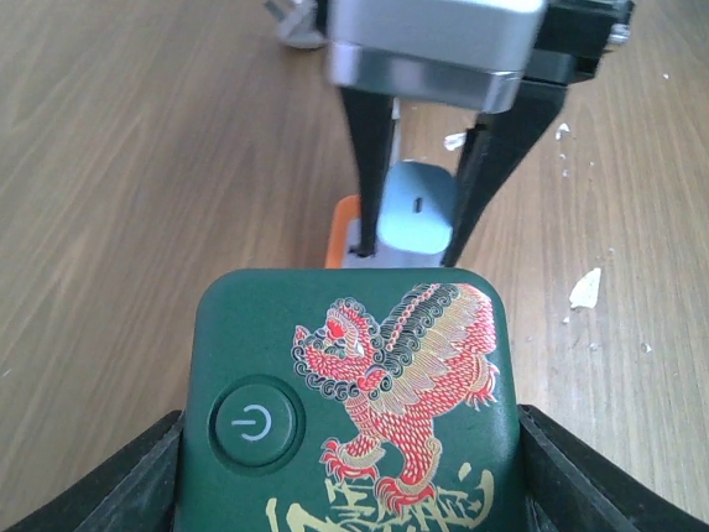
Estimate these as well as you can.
- the dark green block at (353, 385) distance from lens: 0.08 metres
- pixel (181, 229) vs pixel (582, 495) farther: Pixel (181, 229)
- depth to pixel (446, 259): 0.19 metres
- closest between pixel (206, 353) and pixel (569, 120): Pixel (206, 353)
- pixel (330, 121) camera range: 0.30 metres
- pixel (429, 332) z-depth: 0.08 metres
